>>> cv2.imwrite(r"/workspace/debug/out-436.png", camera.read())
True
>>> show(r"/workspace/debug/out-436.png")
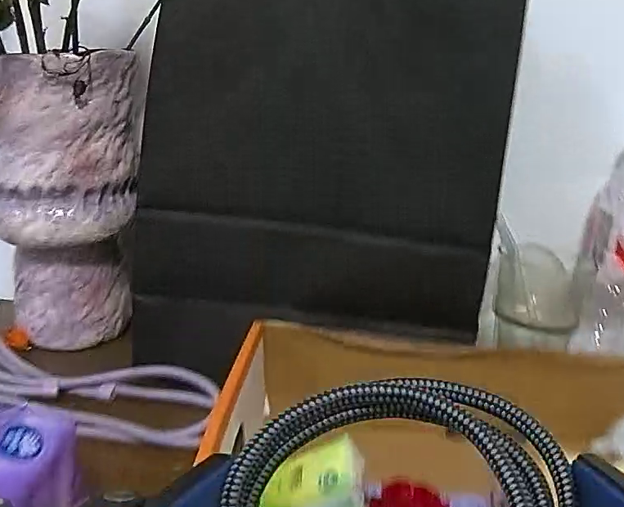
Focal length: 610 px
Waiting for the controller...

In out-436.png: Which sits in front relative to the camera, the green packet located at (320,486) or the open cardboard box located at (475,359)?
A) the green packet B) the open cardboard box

A

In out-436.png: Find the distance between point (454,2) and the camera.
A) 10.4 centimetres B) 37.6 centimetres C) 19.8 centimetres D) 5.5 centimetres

B

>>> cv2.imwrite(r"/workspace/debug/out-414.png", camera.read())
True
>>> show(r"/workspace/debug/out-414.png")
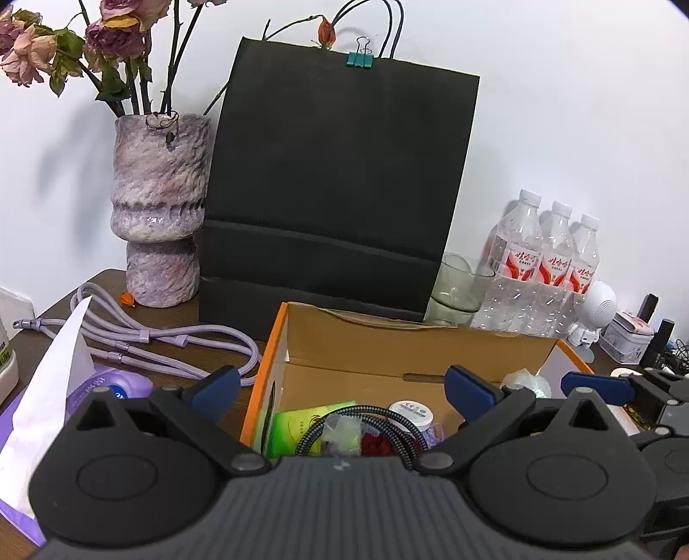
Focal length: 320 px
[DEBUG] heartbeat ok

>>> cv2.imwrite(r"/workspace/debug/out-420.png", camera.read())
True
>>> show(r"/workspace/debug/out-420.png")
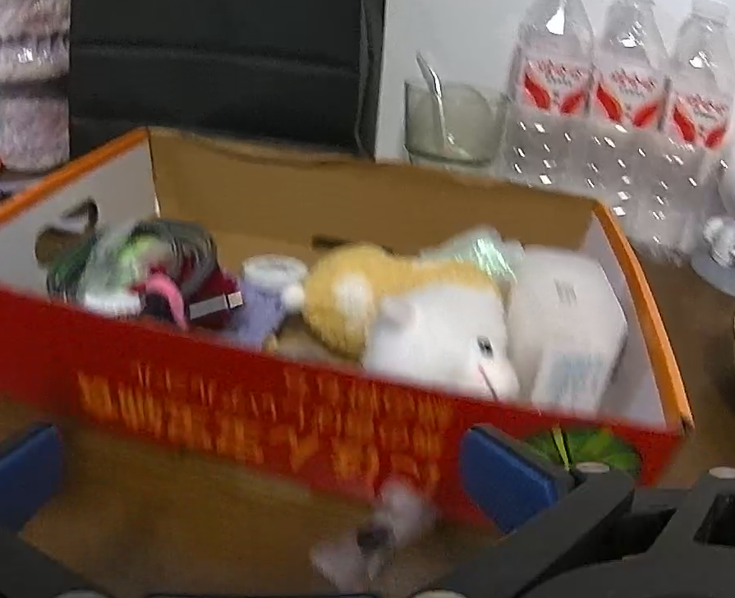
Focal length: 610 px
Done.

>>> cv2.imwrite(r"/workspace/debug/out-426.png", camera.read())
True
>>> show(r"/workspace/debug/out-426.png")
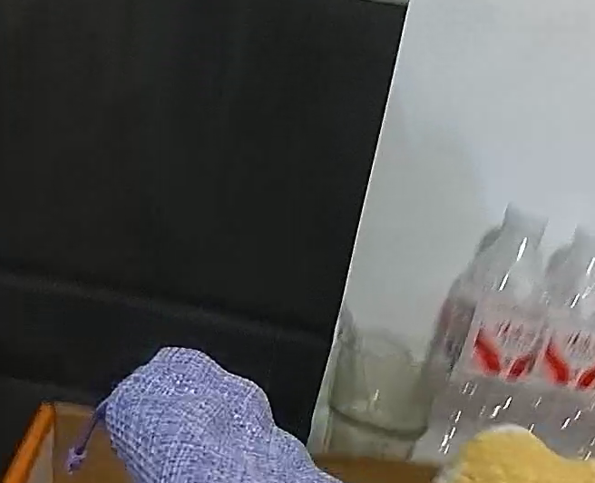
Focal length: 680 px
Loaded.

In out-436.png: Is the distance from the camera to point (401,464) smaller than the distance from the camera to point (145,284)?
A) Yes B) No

A

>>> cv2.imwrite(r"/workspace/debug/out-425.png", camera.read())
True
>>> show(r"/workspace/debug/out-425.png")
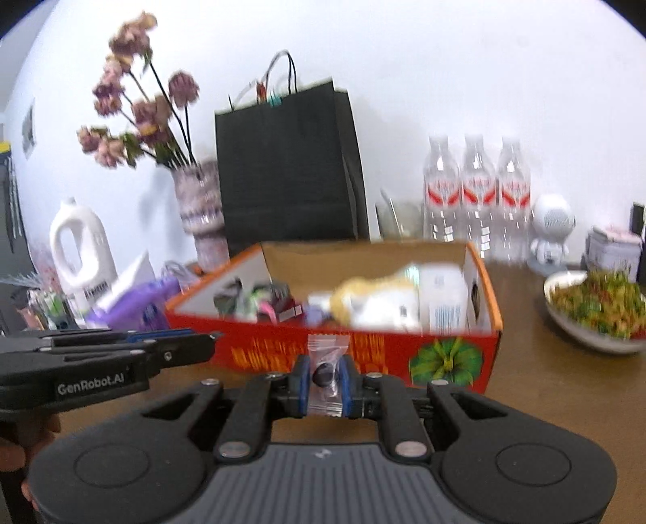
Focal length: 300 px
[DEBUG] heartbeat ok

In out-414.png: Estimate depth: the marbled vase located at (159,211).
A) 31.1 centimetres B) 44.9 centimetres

A

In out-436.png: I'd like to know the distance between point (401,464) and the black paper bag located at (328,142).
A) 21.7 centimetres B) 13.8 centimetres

A

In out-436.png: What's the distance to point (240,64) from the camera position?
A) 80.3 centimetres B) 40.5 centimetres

B

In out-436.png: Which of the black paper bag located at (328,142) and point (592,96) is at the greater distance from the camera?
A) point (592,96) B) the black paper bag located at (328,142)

A

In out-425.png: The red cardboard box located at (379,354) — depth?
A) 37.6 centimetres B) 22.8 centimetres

B

